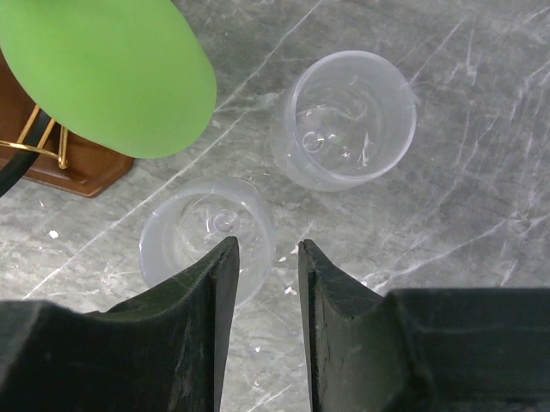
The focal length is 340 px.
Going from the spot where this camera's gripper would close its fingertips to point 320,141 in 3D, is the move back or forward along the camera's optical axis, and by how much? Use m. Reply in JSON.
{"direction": "forward", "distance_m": 0.168}

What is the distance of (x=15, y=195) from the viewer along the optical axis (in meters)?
0.306

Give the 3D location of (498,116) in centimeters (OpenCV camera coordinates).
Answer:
(22.3, -9.0, 34.4)

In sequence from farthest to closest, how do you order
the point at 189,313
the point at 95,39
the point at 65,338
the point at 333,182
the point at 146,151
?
the point at 146,151
the point at 333,182
the point at 95,39
the point at 189,313
the point at 65,338

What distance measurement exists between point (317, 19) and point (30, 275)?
36.3 centimetres

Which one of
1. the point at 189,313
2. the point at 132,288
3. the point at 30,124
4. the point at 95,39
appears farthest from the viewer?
the point at 132,288

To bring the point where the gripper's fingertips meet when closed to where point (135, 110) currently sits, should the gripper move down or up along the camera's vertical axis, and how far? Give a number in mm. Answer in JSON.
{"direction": "up", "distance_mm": 56}

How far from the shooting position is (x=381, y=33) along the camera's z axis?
0.326m

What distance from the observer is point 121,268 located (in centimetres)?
31.9

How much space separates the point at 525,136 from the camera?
34.8cm

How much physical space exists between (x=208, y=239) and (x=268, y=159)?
95 millimetres

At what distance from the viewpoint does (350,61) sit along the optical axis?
0.152 m

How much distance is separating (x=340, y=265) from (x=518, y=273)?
0.196m

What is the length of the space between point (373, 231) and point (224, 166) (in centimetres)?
16.0

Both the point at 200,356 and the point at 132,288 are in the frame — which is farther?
the point at 132,288

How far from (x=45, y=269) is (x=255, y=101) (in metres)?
0.252

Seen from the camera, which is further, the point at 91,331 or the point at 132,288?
the point at 132,288

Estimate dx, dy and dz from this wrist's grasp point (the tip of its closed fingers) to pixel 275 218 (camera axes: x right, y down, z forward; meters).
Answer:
(-0.003, -0.002, 0.180)

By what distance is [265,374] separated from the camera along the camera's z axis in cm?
34.0

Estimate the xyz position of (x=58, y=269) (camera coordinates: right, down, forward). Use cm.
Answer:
(-21.0, 6.2, 31.4)

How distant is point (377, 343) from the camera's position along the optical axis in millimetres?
31

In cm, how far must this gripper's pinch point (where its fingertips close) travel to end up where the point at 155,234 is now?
5.4

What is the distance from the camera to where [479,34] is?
1.100 ft

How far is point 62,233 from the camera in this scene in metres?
0.312

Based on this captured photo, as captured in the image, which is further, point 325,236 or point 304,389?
point 325,236

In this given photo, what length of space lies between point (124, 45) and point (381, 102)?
4.54 inches

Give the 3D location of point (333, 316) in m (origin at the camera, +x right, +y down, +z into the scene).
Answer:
(0.006, 0.013, 0.040)
